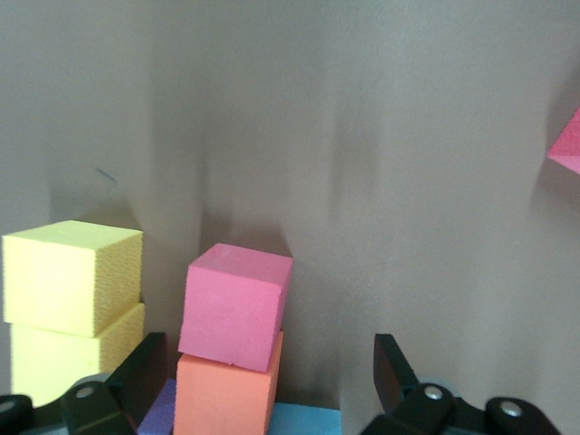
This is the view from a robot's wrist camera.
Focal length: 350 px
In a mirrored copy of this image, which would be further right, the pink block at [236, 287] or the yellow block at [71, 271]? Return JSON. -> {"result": "the yellow block"}
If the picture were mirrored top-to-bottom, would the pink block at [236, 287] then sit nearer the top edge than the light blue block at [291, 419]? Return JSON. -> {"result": "no"}
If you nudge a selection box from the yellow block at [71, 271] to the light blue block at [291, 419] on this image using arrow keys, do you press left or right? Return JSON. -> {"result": "right"}
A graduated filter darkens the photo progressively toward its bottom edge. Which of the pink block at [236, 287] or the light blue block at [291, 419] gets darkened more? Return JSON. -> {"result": "the light blue block"}
